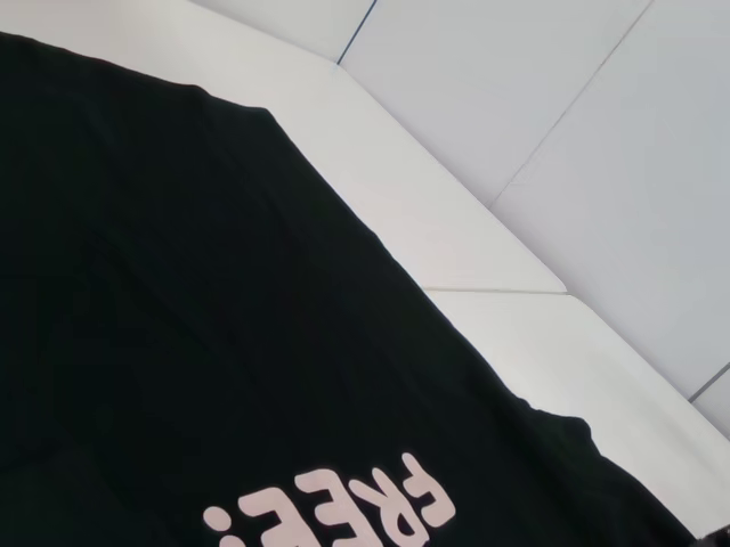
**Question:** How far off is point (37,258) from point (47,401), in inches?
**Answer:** Approximately 4.0 inches.

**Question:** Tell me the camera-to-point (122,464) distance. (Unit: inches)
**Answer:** 12.2 inches, roughly.

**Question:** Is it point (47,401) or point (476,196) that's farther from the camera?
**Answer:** Point (476,196), it's more distant.

